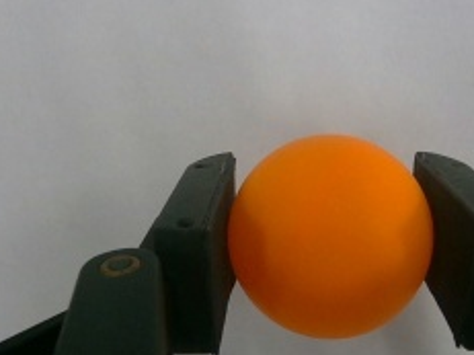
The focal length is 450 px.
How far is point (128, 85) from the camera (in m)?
0.137
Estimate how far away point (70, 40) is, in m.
0.138
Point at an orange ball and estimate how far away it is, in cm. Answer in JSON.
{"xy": [331, 220], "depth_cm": 8.4}
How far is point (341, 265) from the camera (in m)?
0.083
